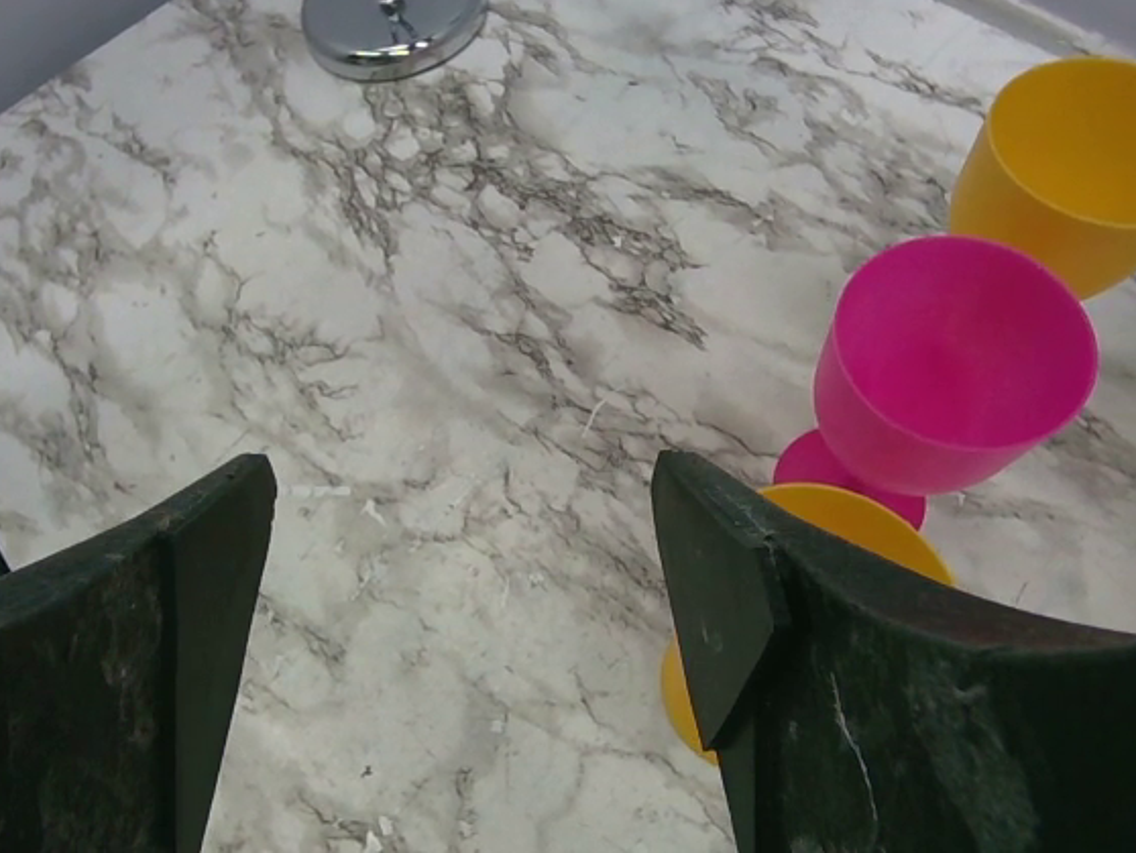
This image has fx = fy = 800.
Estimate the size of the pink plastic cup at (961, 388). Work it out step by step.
Real size: about 8.2 cm
Opposite edges: (871, 259), (1012, 461)
Size in pixels = sqrt((1012 - 871)^2 + (461 - 259)^2) = 246 px
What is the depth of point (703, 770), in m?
0.36
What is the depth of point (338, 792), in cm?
38.2
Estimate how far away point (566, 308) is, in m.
0.49
